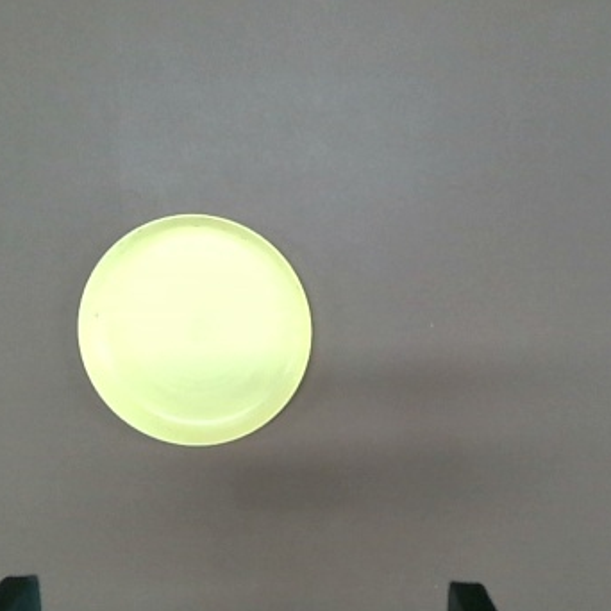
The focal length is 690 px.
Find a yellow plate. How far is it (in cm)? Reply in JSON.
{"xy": [193, 322], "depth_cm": 56.4}
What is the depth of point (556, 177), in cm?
55.0
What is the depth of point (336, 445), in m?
0.580
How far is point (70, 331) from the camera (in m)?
0.569
